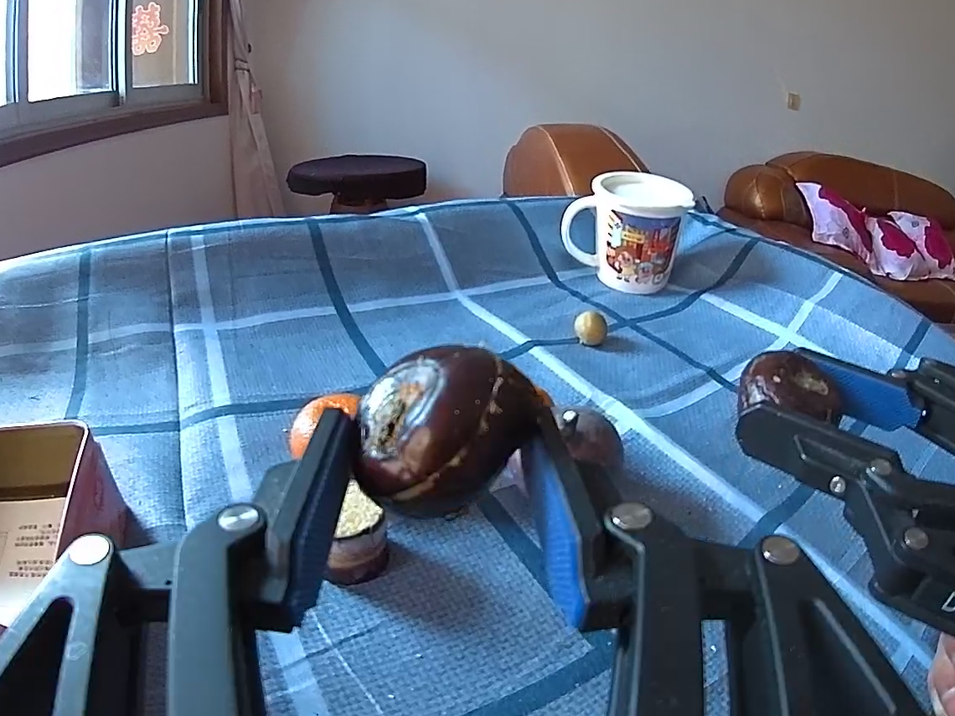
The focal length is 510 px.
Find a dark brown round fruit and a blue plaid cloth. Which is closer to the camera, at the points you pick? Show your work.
Dark brown round fruit: pixel (442, 421), depth ≈ 9.8 cm
Blue plaid cloth: pixel (442, 678), depth ≈ 13.8 cm
Compare the depths: 9.8 < 13.8
Answer: dark brown round fruit
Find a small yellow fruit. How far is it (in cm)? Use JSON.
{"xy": [591, 327], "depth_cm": 36.3}
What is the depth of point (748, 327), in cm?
38.3
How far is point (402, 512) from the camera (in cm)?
10.0
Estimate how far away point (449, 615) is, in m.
0.17
